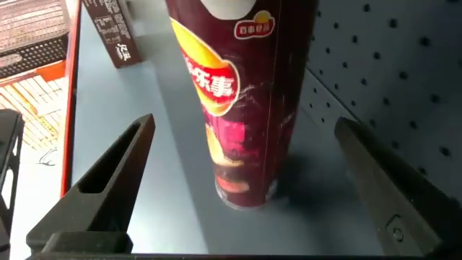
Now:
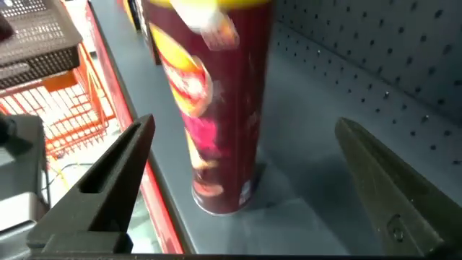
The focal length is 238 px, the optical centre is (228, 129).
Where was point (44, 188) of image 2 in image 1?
[6, 189]
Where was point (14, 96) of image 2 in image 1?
[14, 85]
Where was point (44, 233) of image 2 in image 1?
on the gripper
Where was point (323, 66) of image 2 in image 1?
hidden
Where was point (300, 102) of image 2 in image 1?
hidden
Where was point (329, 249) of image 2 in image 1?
out of view
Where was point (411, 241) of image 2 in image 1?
on the gripper
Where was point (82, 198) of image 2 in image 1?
on the gripper
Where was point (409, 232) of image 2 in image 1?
on the gripper
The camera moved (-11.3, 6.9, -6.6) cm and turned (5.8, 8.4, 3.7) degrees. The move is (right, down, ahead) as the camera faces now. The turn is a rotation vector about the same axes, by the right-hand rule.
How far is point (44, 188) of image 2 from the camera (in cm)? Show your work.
In image 1: (6, 189)
Lens distortion: small
Without the rotation = (6, 189) rotated by (-5.8, -8.4, -3.7) degrees = (-75, 247)
Parallax in x = -75 - 44 = -119 px
Pixels from centre = -75 - 228 = -303 px
Depth = (focal length * move right - pixels from centre * move ahead) / parallax = (238 * (-11.3) - (-303) * (-6.6)) / (-119) = (-2689.4 - 1999.8) / (-119) = -4689.2 / (-119) = 39.4 cm
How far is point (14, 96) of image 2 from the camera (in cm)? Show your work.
In image 1: (14, 85)
Lens distortion: small
Without the rotation = (14, 85) rotated by (-5.8, -8.4, -3.7) degrees = (-58, 122)
Parallax in x = -58 - 14 = -72 px
Pixels from centre = -58 - 228 = -286 px
Depth = (focal length * move right - pixels from centre * move ahead) / parallax = (238 * (-11.3) - (-286) * (-6.6)) / (-72) = (-2689.4 - 1887.6) / (-72) = -4577 / (-72) = 63.6 cm
